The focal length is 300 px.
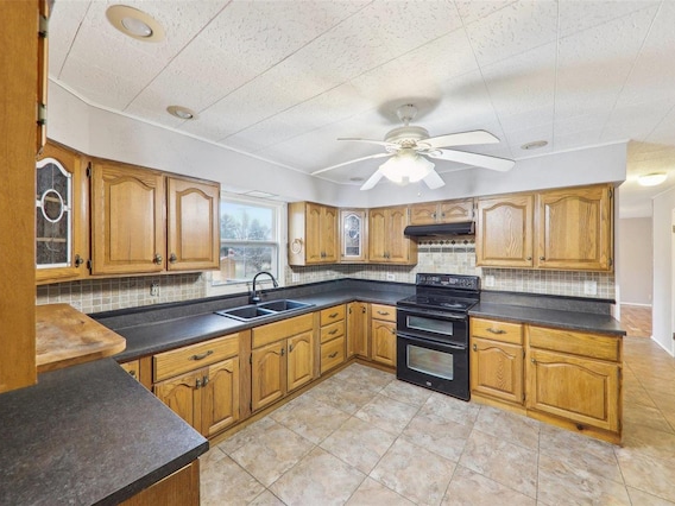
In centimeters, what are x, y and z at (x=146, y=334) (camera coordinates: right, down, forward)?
(-130, 56, 211)

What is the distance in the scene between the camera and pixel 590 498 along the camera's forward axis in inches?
65.3

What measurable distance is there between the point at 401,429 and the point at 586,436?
4.64 ft

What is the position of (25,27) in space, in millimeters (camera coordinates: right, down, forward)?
(-458, -332, 462)

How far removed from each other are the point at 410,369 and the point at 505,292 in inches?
50.8

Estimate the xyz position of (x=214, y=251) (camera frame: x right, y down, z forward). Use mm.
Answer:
(-1007, -14, 2513)

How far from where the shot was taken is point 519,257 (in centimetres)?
273

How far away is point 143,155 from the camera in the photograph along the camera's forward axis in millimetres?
2122

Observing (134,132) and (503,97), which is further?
(134,132)

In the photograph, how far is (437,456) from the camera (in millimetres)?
2035

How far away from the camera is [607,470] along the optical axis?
1.86 m

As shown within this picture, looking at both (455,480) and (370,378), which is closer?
(455,480)

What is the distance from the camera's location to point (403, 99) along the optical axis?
1.75m

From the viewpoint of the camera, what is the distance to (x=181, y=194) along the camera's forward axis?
7.59ft

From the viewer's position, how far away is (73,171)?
70.7 inches

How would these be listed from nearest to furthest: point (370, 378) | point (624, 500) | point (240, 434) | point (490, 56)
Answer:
point (490, 56)
point (624, 500)
point (240, 434)
point (370, 378)

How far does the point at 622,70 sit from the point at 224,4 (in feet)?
6.14

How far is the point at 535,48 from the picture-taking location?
1294mm

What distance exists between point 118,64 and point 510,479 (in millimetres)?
3204

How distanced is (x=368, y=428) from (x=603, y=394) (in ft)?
5.85

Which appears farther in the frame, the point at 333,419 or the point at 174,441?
the point at 333,419

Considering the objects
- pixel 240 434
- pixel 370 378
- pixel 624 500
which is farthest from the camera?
pixel 370 378

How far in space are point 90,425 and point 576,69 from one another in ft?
8.37
